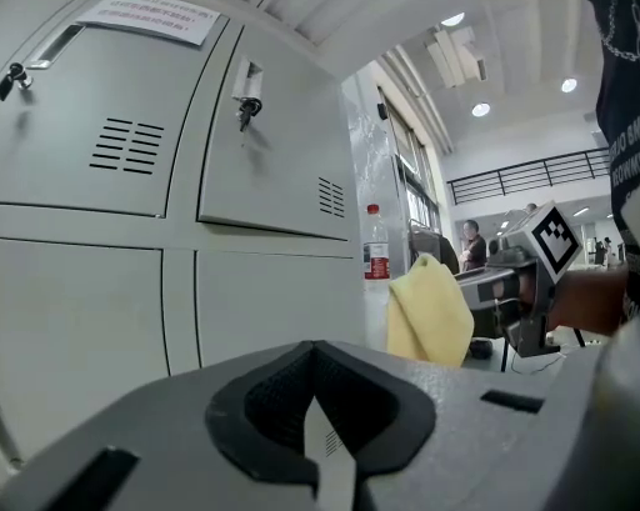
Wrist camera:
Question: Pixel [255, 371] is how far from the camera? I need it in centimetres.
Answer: 6.9cm

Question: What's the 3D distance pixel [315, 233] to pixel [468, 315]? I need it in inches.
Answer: 8.6in

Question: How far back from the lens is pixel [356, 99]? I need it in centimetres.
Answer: 148.3cm

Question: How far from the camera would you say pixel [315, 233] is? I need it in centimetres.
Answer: 28.3cm

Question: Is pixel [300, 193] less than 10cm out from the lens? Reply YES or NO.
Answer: NO

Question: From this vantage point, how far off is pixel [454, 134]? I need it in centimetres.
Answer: 485.7cm

